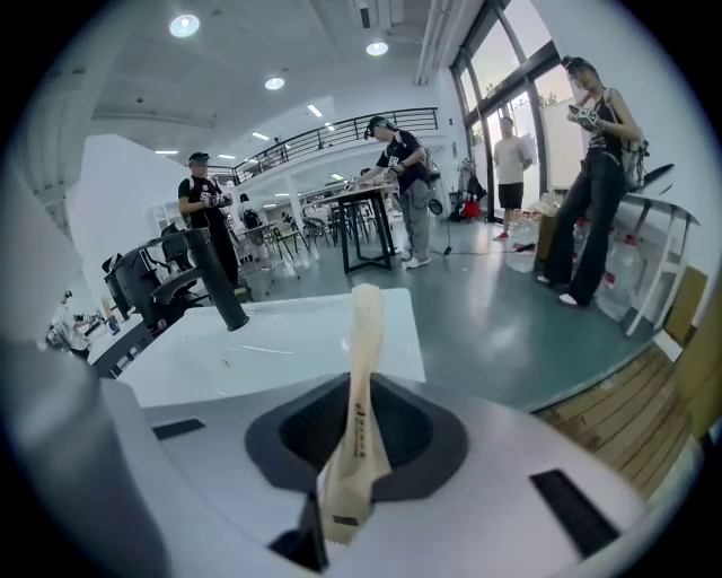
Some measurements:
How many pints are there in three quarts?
There are six pints in three quarts.
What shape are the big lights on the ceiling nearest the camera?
Round.
What is the depth value of the spot at pixel x=316, y=266? No need to be exact.
214 cm
Which is nearest the camera out of the spot seen at x=282, y=350 and the spot at pixel x=432, y=299?
the spot seen at x=282, y=350
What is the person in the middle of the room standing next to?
A tall table with black legs.
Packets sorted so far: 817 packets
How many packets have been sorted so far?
So far, 817 packets have been sorted.
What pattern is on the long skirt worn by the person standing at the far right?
They're wearing dark trousers, not a skirt.
